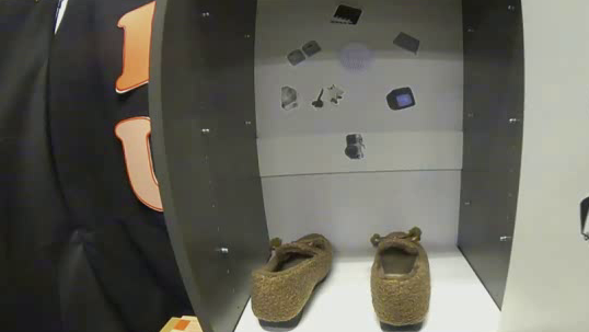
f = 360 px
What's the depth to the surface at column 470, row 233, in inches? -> 19.8in from the camera.
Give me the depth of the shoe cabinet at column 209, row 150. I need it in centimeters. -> Looks like 42.7cm.
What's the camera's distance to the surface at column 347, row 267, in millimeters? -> Roughly 566mm.
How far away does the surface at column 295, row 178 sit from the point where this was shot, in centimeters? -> Maybe 61.0cm.
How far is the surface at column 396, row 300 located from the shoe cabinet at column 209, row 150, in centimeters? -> Around 30.0cm.
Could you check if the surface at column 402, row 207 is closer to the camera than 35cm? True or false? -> False.
